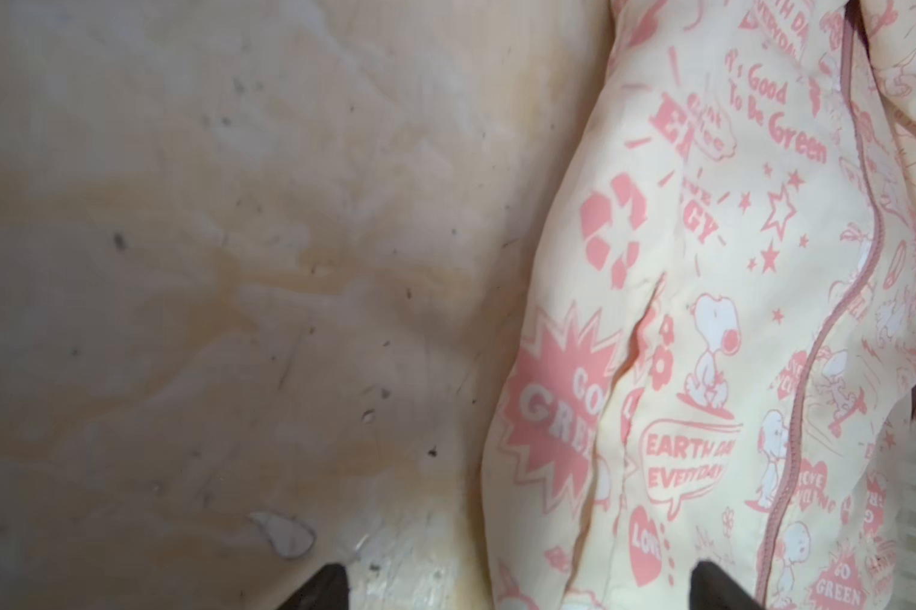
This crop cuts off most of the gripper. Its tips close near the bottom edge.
By my estimate, the pink zipper is twenty-nine centimetres from the camera.
For the fingers to line up with the pink zipper, the hand should shift twenty-four centimetres right.
